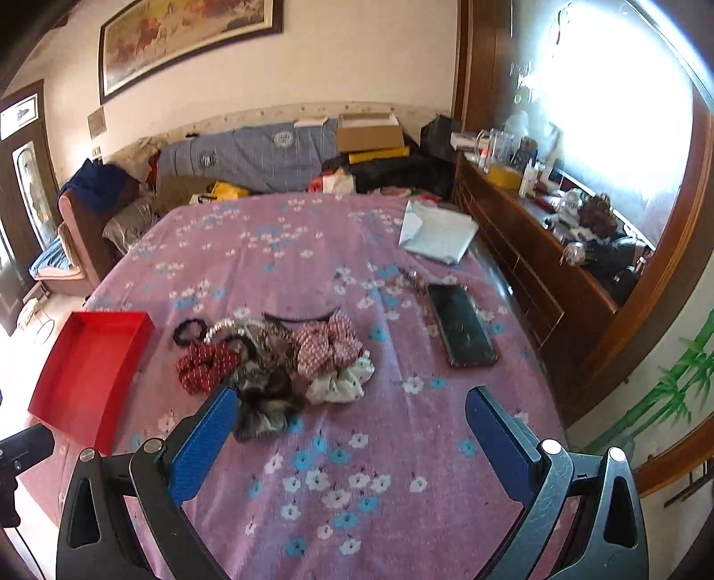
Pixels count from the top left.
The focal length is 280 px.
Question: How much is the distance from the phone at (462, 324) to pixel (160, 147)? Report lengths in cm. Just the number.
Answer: 243.4

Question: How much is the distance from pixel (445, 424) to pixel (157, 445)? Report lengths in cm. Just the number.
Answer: 29.2

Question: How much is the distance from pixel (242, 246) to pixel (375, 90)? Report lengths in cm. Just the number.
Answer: 159.0

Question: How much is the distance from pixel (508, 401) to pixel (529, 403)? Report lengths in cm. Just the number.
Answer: 3.2

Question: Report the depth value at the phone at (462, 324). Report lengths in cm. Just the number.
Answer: 38.2

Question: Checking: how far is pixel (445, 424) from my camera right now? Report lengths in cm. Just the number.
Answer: 28.2

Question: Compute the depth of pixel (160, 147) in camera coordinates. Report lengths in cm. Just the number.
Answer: 150.9

